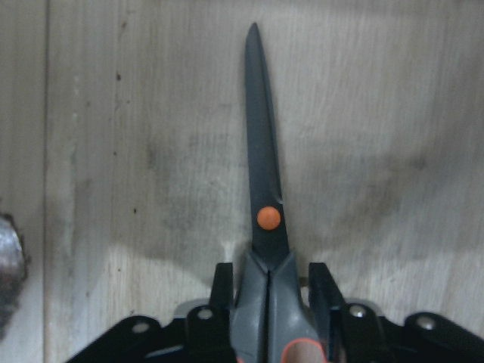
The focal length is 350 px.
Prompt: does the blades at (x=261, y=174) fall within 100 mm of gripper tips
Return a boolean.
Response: true

